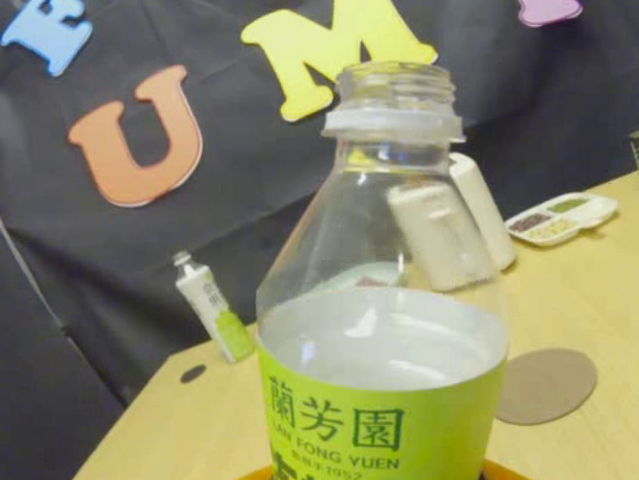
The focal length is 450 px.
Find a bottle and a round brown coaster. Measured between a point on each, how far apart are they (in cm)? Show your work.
Bottle: pixel (381, 307), depth ≈ 9.4 cm
Round brown coaster: pixel (552, 376), depth ≈ 34.6 cm
Offset across the image ≈ 16.5 cm
Depth offset = 34.6 − 9.4 = 25.2 cm
Distance = √(offset across the image² + depth offset²) = √(16.5² + 25.2²) = 30.1 cm
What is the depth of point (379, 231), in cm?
9.7
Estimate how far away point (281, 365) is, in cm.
9.6
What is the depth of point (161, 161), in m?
0.818
